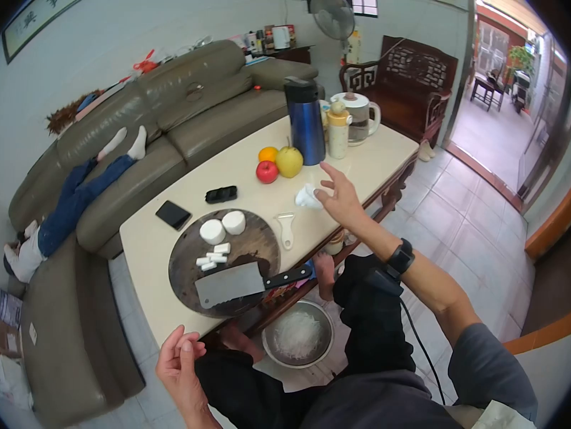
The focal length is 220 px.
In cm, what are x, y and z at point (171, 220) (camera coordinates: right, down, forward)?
(-39.0, 1.5, 68.4)

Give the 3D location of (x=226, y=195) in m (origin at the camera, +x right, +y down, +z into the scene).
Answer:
(-0.194, -0.065, 0.712)

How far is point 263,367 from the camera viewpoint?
0.781 m

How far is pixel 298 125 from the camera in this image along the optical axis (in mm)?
674

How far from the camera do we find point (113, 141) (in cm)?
125.0

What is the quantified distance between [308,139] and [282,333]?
0.774m

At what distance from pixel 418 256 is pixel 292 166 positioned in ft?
1.635

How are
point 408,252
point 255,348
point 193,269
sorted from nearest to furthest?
point 408,252, point 193,269, point 255,348

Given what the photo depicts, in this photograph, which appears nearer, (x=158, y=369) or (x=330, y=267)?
(x=158, y=369)

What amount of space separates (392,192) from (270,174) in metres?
0.691

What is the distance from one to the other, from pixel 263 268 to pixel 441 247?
41.38 inches

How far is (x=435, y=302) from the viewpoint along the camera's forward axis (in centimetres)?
28.0

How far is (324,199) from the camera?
38.2 cm

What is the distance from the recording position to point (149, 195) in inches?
40.81

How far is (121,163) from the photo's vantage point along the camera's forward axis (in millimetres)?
1033

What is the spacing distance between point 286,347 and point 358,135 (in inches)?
35.64

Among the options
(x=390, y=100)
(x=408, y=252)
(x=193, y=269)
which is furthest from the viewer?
(x=390, y=100)

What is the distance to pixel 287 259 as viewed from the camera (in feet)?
1.839

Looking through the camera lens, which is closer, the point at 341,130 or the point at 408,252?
the point at 408,252

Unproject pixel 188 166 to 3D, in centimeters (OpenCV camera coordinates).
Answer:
(-54.4, -27.7, 113.9)

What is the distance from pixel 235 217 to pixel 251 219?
0.052 metres

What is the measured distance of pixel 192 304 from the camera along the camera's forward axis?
0.473 m
